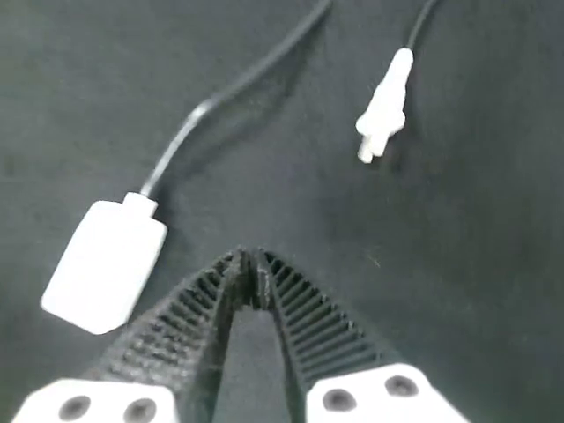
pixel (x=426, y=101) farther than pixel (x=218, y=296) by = 84 mm
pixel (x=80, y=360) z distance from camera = 177 mm
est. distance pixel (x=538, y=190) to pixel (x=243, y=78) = 144 mm
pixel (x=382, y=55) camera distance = 188 mm
